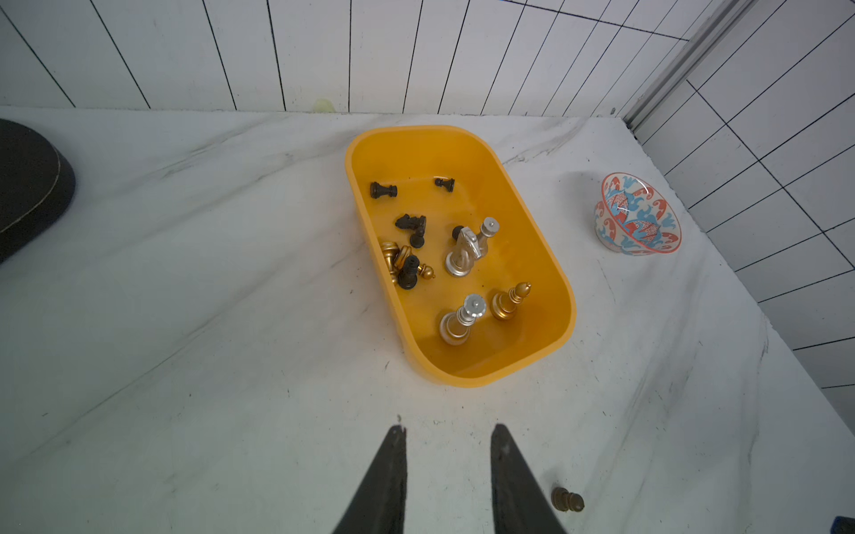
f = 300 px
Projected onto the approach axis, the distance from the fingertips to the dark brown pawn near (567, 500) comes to 7.3 cm.
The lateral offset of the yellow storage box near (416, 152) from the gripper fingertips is 2.8 cm left.
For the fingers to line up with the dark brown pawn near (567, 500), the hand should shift 9.9 cm right.
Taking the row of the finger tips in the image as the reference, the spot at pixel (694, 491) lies below it.
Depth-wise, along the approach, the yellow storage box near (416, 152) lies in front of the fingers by 29.1 cm.
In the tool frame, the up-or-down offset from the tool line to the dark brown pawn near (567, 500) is 17.5 cm down.
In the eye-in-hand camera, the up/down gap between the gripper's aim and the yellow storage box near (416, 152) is 4.4 cm up.
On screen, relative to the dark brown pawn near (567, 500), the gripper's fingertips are higher.
